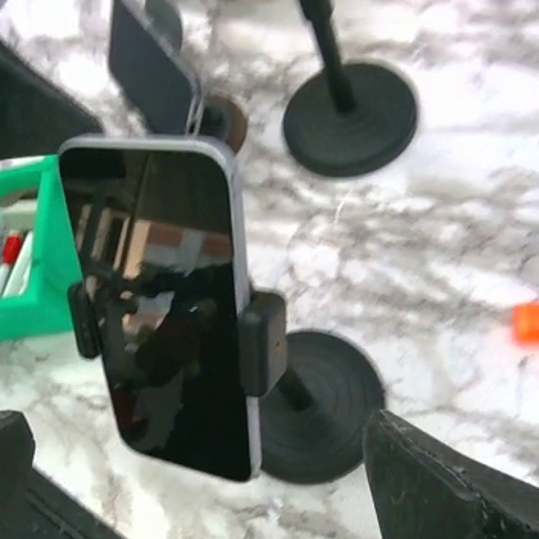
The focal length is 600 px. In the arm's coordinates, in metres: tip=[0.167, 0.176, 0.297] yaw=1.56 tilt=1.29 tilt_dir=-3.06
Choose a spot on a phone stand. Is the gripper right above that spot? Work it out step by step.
Phone stand: at (327, 405)
Going straight down, the gripper lands at: (341, 537)
Offset right in the image ≈ 0.000 m
Offset up in the image ≈ 0.087 m
Image right, in the arm's axes = (cos(yaw), sin(yaw)) = (cos(1.56), sin(1.56)) = (0.011, 1.000)
Image up, in the arm's axes = (-sin(yaw), cos(yaw)) = (-1.000, 0.011)
Move = offset right × image right + offset up × image up = 0.000 × (0.011, 1.000) + 0.087 × (-1.000, 0.011) = (-0.087, 0.001) m
Goal = tip + move = (0.167, 0.176) + (-0.087, 0.001) = (0.080, 0.177) m
Length of the move = √((-0.087)² + 0.001²) = 0.087 m
Lined up (within 0.02 m)? 0.087 ≥ 0.02, so no
